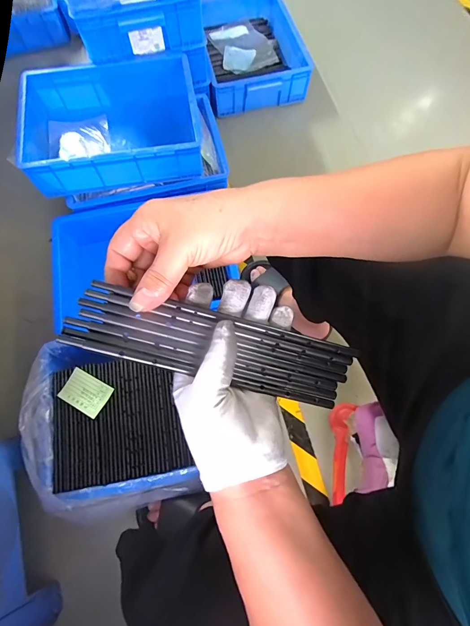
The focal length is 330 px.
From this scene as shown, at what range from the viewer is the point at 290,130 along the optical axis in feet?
3.604

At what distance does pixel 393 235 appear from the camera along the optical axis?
28.4cm

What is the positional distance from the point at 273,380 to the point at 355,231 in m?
0.143

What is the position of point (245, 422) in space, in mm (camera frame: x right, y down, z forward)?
(8, 77, 235)

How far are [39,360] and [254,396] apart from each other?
580 mm

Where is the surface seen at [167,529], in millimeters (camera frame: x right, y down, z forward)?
(-124, 402, 618)

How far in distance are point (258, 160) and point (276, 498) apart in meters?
1.148

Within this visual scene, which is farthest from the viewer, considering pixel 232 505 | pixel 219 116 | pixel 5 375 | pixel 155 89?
pixel 219 116

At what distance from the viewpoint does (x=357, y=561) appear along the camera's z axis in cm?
32.3

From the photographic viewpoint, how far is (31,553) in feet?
1.999

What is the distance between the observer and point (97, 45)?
82.3 cm

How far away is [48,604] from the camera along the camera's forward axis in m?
0.596

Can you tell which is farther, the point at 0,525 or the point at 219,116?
the point at 219,116

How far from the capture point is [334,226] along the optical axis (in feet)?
0.898

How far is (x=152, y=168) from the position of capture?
790 millimetres

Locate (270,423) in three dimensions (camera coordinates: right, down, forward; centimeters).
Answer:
(2.7, 8.3, 25.2)

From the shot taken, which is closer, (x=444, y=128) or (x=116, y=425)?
(x=116, y=425)

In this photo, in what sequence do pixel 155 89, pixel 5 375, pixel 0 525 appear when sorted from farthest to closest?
pixel 155 89
pixel 5 375
pixel 0 525

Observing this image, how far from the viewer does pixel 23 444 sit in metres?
0.619

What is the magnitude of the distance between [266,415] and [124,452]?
47.0cm

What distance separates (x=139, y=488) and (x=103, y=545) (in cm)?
18.3

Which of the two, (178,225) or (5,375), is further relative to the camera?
(5,375)

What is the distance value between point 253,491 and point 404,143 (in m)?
1.211
